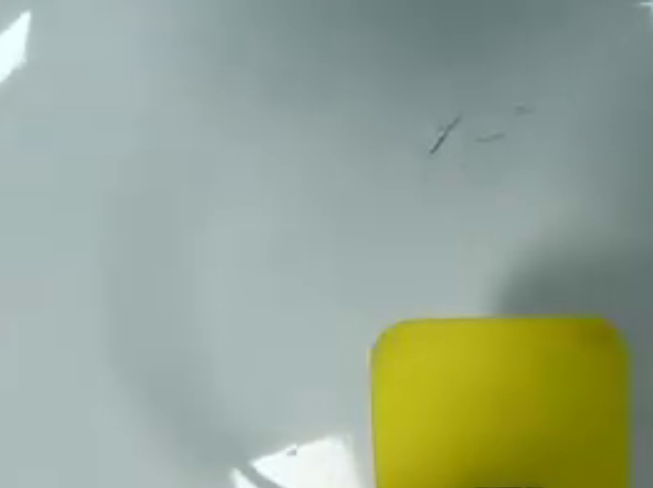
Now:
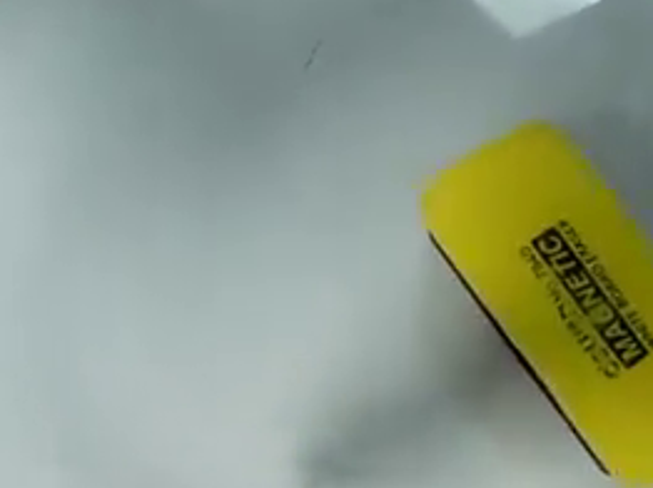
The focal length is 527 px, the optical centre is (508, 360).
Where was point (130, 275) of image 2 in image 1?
[201, 307]
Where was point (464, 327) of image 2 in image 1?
out of view
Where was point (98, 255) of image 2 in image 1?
[171, 268]
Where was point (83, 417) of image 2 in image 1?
[129, 422]
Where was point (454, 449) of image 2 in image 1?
out of view
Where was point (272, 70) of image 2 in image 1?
[400, 127]
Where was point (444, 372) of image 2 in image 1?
out of view
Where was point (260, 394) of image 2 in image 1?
[307, 480]
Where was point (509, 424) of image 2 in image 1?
out of view
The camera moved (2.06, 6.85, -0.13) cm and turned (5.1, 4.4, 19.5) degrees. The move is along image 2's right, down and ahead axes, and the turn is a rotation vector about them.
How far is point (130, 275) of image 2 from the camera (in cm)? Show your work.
Same point in image 1: (201, 307)
Lens distortion: too large to triangulate
Estimated depth ≈ 16.1 cm
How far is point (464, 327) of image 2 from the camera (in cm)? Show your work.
Same point in image 1: out of view, so can't triangulate
Estimated depth ≈ 16.9 cm
